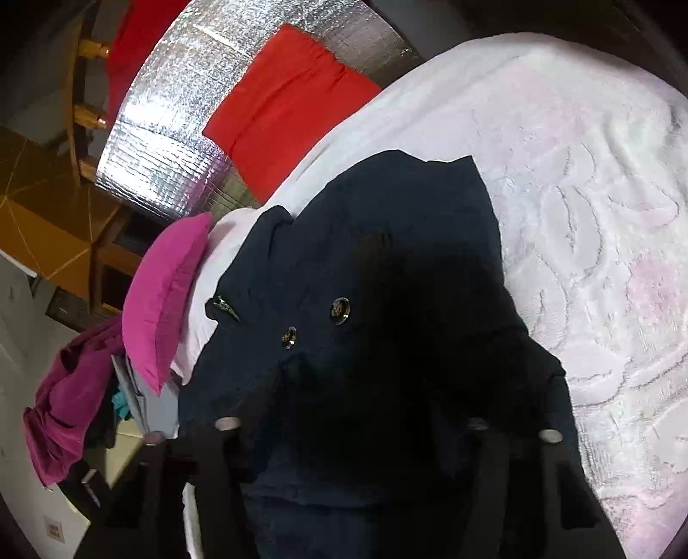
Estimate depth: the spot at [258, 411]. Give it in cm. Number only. 8.1
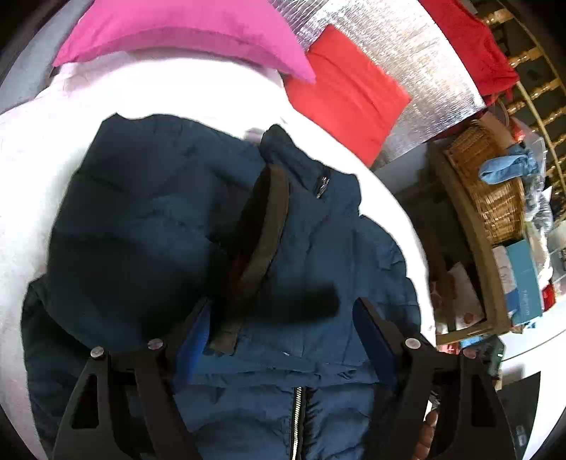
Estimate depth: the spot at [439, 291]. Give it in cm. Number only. 74.9
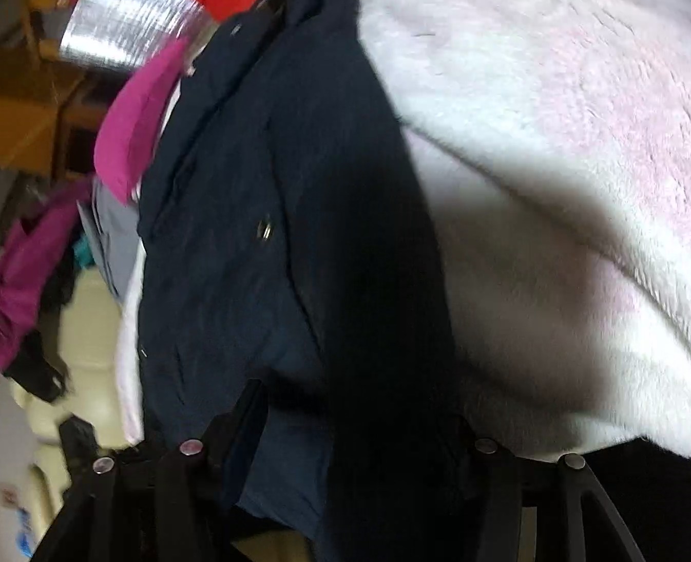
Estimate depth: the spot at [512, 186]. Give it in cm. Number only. 10.6
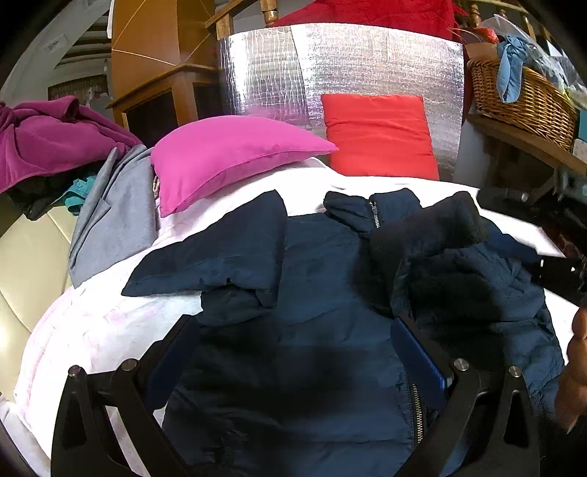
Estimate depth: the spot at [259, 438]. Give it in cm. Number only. 13.1
